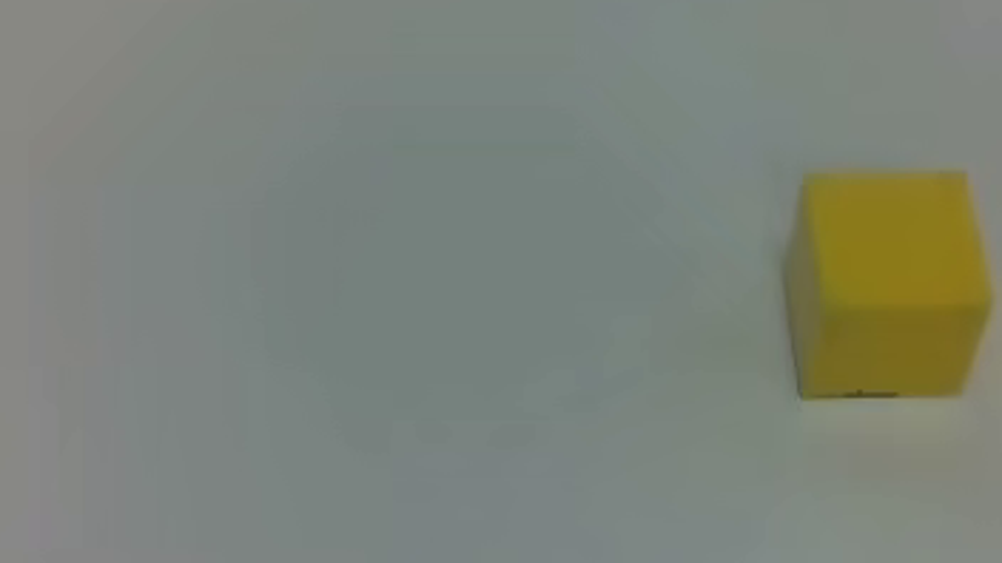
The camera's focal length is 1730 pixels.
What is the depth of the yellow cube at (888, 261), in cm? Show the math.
Physical span ≈ 5.1 cm
Opposite edges: (888, 174), (888, 393)
Span in pixels = 393 − 174 = 219 px
Distance = focal length × physical span ÷ span in pixels = 1730 × 5.1 ÷ 219 = 40.3 cm
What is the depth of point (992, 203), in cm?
44.6
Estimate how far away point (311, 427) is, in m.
0.404
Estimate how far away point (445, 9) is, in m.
0.484
